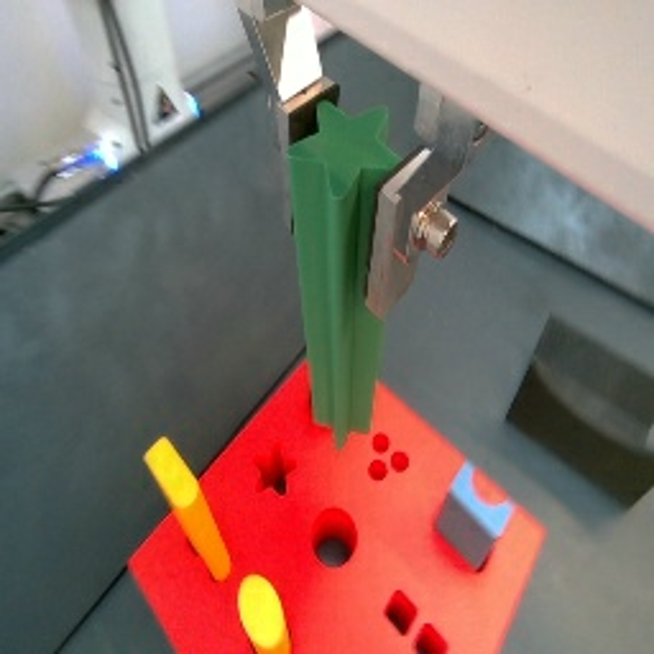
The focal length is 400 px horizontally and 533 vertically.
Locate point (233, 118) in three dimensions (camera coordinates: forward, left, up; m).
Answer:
(0.426, 0.091, 0.169)

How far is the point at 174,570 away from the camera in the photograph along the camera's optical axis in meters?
0.300

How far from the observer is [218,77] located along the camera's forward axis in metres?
0.904

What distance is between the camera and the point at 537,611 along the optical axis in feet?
1.074

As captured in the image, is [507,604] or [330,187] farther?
[507,604]

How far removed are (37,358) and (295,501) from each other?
22.3 cm

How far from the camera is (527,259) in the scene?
0.543m

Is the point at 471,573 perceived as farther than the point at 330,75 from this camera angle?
No

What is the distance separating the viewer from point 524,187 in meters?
0.553

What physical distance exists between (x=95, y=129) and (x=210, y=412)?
0.388m

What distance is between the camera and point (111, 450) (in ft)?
1.120

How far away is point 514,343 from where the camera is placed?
46.9 centimetres

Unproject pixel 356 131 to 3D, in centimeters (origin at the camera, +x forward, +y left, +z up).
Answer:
(12.4, -1.2, 4.6)

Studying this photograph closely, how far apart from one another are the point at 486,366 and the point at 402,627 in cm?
24.1

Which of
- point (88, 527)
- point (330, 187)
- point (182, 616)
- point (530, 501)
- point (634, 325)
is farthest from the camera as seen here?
point (634, 325)

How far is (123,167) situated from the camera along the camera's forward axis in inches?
15.09

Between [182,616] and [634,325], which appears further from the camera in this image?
[634,325]

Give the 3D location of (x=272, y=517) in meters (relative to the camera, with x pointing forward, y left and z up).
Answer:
(0.320, 0.038, -0.113)

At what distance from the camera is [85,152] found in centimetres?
57.1

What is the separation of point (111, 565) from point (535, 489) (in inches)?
15.26

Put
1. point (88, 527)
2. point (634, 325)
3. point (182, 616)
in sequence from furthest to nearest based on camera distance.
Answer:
point (634, 325)
point (88, 527)
point (182, 616)

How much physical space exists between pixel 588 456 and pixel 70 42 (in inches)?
36.29

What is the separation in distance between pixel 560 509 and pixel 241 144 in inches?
16.48
